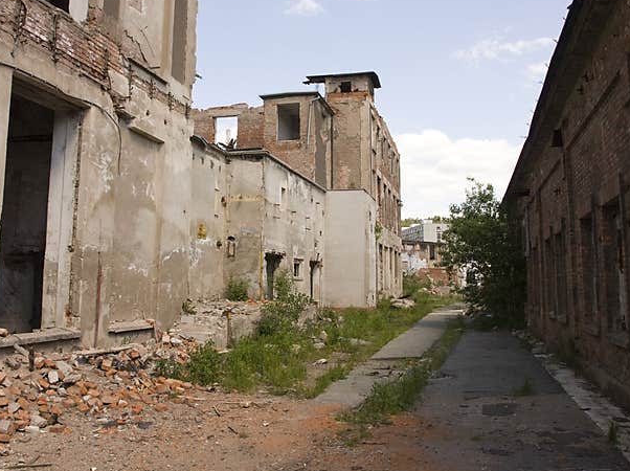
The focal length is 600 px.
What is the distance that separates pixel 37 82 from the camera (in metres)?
7.62

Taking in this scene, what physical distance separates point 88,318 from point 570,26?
7.81 m

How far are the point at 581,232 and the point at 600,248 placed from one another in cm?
159

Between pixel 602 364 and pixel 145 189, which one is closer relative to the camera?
pixel 602 364

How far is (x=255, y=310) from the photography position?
13882mm

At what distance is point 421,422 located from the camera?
6.73 m

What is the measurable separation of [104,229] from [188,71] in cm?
423

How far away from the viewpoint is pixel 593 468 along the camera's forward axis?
16.2ft

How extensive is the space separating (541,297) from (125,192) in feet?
35.1

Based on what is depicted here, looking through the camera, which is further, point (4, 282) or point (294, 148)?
point (294, 148)

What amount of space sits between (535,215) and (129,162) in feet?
35.4

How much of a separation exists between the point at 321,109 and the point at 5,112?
2039 centimetres

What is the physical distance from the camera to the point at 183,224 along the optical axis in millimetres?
11364

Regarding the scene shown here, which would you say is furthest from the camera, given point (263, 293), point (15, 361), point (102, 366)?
point (263, 293)

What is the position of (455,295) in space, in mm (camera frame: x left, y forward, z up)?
(-10434, 45234, -4469)

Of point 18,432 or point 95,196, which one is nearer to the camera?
point 18,432

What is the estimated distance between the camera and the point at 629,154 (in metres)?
6.57

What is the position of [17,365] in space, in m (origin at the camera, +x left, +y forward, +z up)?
(3.54, 6.92, -1.55)

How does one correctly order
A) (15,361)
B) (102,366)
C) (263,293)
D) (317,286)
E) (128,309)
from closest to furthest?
1. (15,361)
2. (102,366)
3. (128,309)
4. (263,293)
5. (317,286)

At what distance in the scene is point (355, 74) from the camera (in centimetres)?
2898

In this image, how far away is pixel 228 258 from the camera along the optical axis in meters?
16.9

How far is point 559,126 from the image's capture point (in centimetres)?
1185

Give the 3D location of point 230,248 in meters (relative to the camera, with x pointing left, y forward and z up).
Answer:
(2.42, 16.93, -0.37)
